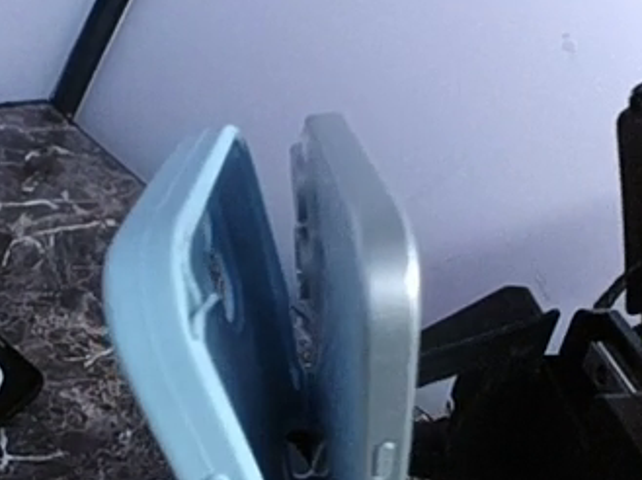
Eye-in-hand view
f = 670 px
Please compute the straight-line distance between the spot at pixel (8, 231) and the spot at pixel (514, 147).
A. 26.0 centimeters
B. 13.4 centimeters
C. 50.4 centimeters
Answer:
C. 50.4 centimeters
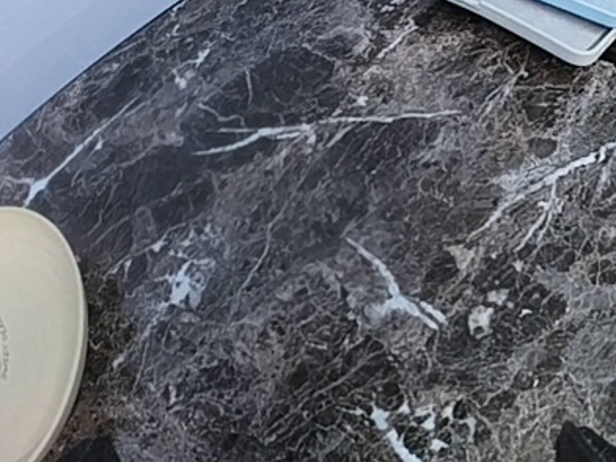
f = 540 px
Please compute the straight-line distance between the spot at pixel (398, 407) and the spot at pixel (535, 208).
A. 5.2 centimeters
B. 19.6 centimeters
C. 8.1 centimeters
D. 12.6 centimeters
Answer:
D. 12.6 centimeters
